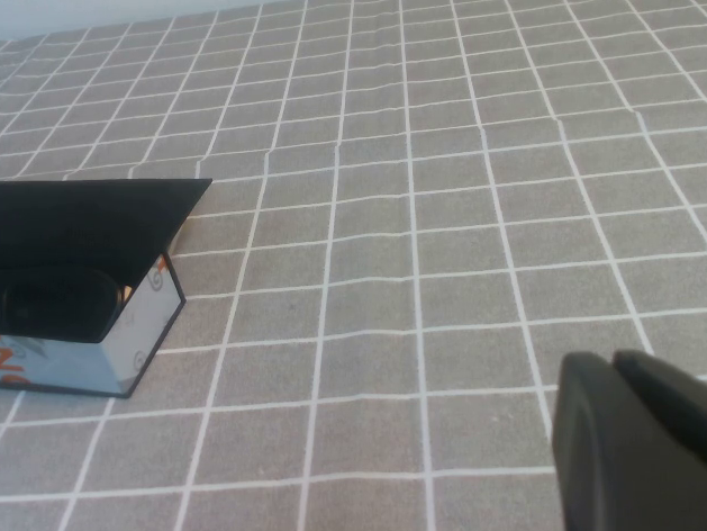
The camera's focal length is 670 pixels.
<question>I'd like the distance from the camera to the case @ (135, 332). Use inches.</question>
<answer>12.6</answer>
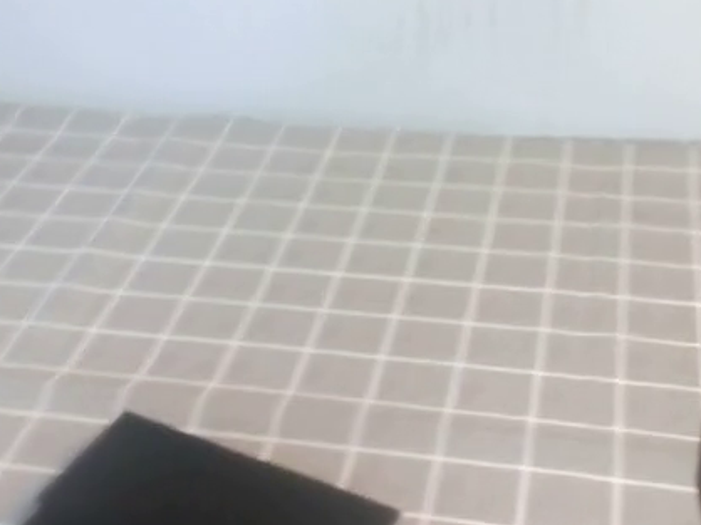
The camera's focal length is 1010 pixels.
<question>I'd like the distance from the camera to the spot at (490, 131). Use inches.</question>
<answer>32.2</answer>
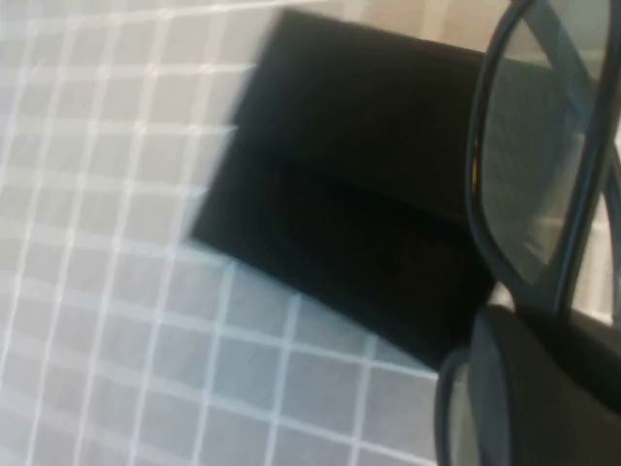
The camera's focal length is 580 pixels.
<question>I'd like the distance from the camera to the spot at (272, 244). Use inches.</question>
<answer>11.3</answer>
